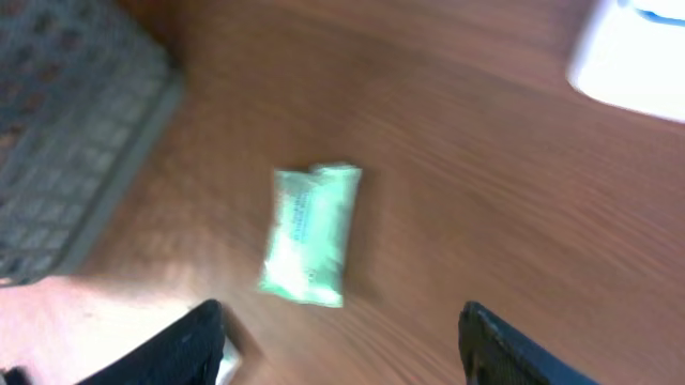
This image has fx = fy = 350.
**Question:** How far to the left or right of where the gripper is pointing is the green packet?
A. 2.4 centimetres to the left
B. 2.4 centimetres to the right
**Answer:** A.

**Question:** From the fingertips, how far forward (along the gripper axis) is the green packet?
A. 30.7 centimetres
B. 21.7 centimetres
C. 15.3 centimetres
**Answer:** B.

